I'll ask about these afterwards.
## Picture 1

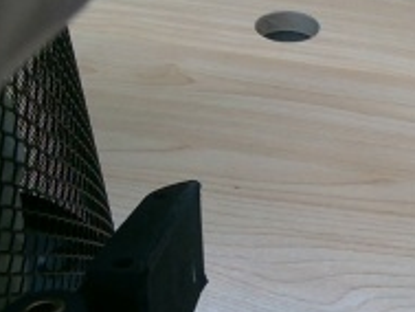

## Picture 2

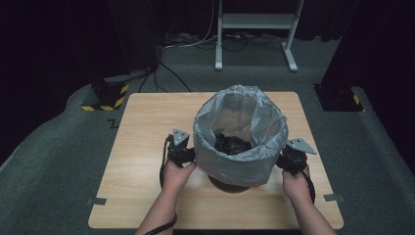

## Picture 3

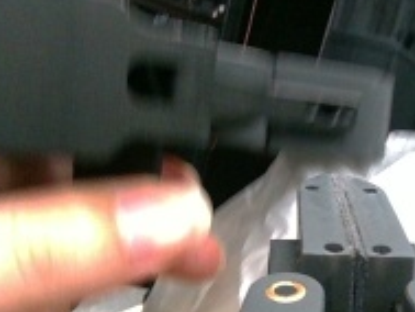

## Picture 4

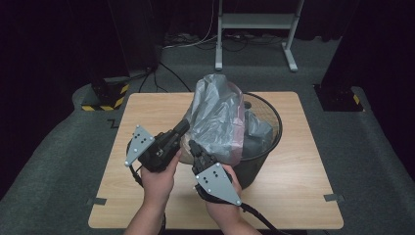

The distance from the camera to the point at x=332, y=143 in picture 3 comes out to 12 cm.
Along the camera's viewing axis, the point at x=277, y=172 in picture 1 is 25 cm out.
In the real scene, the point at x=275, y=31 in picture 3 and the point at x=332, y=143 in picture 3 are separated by 138 cm, point to point.
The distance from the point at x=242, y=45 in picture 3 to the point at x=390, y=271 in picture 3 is 144 cm.
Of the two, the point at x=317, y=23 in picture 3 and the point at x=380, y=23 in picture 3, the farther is the point at x=380, y=23 in picture 3.
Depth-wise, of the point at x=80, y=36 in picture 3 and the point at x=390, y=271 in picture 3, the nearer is the point at x=80, y=36 in picture 3.
